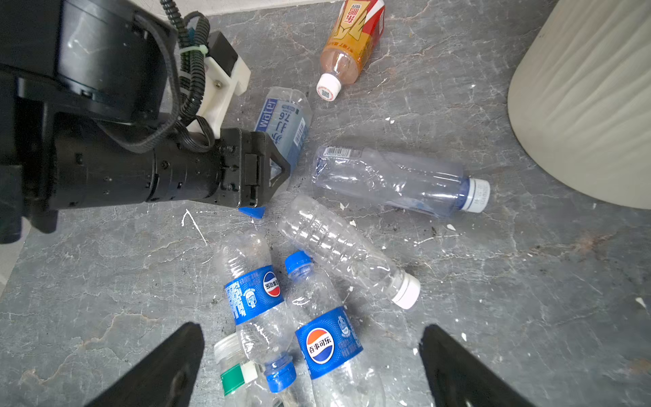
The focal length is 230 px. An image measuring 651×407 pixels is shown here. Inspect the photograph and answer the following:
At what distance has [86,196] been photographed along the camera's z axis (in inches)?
5.15

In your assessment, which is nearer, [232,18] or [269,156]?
[269,156]

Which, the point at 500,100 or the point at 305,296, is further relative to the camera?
the point at 500,100

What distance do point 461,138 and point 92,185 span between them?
0.352 metres

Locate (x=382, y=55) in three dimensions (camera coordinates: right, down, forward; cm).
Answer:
(10.6, -20.7, 33.8)

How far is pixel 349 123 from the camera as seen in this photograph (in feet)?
1.064

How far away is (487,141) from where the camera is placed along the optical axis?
0.273 metres

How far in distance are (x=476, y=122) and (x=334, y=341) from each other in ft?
0.948

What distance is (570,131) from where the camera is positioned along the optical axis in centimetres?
20.3

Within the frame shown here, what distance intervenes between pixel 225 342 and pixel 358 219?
0.201m

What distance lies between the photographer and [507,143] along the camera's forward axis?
267 mm

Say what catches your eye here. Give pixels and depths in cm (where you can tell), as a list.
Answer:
- orange btl (352, 38): 29.0 cm
- clear ribbed btl (338, 247)
- crumpled btl (387, 180): 24.2 cm
- green-label btl (236, 376): 23.7 cm

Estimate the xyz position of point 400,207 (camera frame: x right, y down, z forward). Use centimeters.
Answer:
(9.9, 0.4, 25.3)

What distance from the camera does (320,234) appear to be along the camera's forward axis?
9.36 inches

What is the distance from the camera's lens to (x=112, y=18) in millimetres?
103

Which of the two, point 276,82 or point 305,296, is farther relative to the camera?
point 276,82

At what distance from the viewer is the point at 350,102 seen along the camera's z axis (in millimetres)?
332

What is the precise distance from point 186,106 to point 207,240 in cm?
21.7
